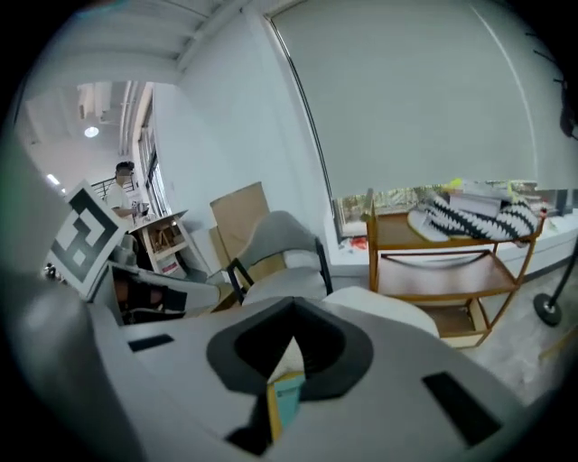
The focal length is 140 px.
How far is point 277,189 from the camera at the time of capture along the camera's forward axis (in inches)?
34.13

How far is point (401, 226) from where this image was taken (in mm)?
466

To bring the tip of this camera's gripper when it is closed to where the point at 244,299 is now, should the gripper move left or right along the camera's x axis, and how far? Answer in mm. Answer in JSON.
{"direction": "left", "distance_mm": 265}

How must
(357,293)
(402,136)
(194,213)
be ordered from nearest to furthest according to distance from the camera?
(357,293)
(402,136)
(194,213)

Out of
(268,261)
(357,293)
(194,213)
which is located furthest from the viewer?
(194,213)

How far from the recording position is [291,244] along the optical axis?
0.912 metres

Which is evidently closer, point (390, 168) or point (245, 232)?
point (390, 168)

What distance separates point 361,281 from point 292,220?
0.588 metres

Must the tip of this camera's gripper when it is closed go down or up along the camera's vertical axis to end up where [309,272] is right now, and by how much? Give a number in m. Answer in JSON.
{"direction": "down", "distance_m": 0.195}

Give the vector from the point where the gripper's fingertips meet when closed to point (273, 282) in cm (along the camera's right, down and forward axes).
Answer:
(-11.3, 25.6, 67.5)

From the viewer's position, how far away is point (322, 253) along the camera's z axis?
699 millimetres

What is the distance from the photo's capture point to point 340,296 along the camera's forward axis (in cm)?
48.3

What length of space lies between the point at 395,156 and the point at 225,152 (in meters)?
1.211

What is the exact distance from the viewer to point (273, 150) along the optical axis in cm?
77.5

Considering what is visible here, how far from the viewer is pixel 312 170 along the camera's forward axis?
2.392 feet

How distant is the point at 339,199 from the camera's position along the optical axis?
3.388ft

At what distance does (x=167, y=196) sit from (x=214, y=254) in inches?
57.96

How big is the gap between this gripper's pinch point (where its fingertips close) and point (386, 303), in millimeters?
478

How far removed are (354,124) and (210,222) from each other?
1569 millimetres

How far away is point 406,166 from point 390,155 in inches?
4.70

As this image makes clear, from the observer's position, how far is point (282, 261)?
108.6 cm

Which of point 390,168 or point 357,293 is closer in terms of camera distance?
point 357,293

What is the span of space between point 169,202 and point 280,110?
2.331 m

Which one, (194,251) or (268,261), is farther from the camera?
(194,251)

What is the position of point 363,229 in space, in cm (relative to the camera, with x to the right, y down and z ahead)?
(59.7, -1.4, 108.6)

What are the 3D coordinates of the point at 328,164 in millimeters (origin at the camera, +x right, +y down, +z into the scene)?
(237, -451, 854)

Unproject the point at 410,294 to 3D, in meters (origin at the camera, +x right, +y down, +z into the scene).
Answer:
(0.467, 0.253, 0.414)
